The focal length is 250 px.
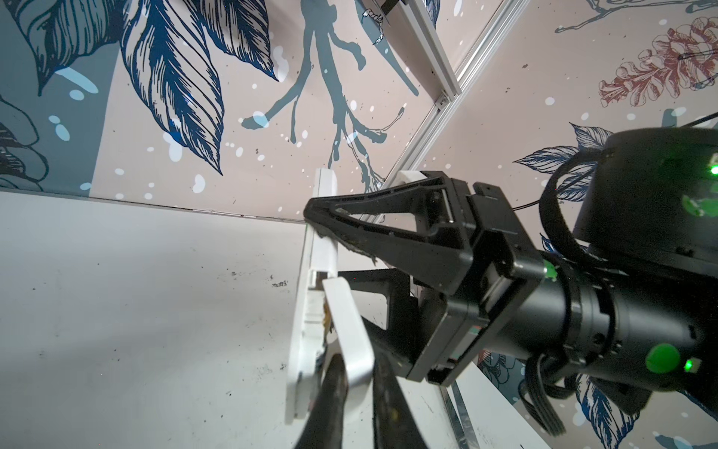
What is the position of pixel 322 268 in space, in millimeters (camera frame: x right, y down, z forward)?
(-15, 19, 108)

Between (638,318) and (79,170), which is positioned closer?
(638,318)

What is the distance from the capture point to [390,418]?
6.4 centimetres

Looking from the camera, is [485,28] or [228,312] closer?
[228,312]

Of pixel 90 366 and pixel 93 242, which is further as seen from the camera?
pixel 93 242

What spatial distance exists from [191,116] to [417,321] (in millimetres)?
367

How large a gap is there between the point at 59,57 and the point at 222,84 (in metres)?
0.146

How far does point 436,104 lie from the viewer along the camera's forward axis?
2.130 feet

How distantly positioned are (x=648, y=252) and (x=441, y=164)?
22.16 inches

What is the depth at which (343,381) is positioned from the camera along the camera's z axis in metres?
0.079

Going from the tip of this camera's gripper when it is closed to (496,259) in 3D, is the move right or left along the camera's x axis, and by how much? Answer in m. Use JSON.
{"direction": "right", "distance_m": 0.062}

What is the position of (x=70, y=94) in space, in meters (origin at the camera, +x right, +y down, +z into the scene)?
(-0.293, -0.118, 0.256)

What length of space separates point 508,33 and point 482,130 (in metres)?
0.214

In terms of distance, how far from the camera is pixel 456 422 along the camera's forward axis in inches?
13.12

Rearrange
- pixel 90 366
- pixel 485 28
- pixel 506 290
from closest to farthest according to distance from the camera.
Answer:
pixel 506 290 < pixel 90 366 < pixel 485 28

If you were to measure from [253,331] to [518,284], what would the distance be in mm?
261

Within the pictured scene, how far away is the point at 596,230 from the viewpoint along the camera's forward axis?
135 millimetres

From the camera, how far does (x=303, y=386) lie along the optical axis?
0.268 ft

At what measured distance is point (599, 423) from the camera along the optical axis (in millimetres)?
450

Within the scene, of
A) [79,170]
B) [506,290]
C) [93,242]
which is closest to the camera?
[506,290]

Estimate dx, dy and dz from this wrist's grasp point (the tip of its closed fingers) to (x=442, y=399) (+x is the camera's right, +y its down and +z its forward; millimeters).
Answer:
(125, 193, 272)

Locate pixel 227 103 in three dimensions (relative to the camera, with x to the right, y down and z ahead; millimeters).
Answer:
(-184, -152, 357)

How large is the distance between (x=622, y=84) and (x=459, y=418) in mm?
609

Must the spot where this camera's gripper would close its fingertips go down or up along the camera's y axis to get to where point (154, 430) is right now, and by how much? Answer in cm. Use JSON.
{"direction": "down", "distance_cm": 8.2}

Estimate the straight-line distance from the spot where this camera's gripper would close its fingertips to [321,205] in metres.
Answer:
0.071

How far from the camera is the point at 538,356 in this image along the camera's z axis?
123mm

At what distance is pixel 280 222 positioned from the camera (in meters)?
0.493
